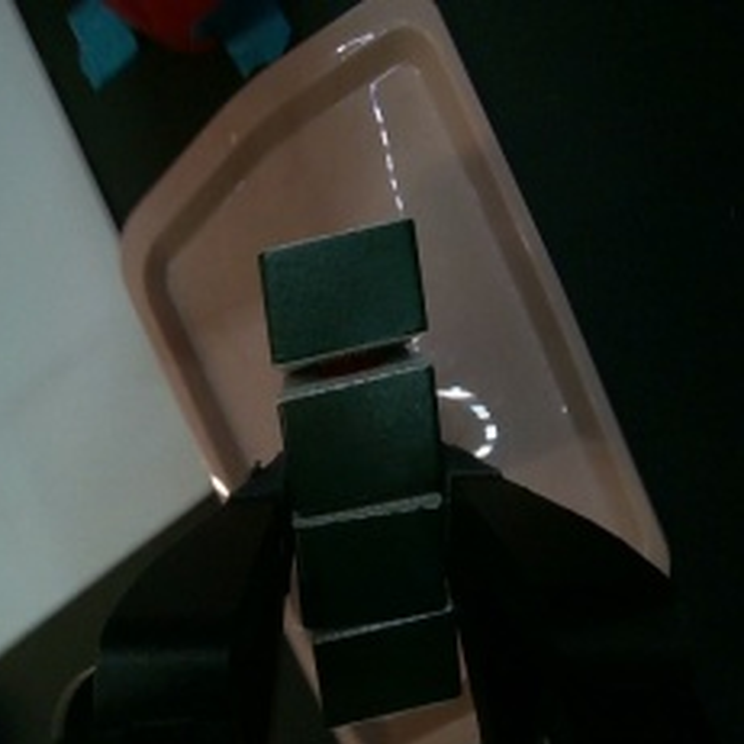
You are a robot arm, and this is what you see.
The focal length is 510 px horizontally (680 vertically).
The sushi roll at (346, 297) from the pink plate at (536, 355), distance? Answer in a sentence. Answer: The estimated distance from the pink plate at (536, 355) to the sushi roll at (346, 297) is 14.9 cm.
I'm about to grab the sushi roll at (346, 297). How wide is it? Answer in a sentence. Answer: In reality, the sushi roll at (346, 297) is 3.1 cm wide.
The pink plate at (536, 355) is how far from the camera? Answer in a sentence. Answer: The camera sees the pink plate at (536, 355) at a depth of 22.5 cm.
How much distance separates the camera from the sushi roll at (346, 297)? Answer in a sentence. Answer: Looking through the camera, the sushi roll at (346, 297) is about 10.4 cm away.
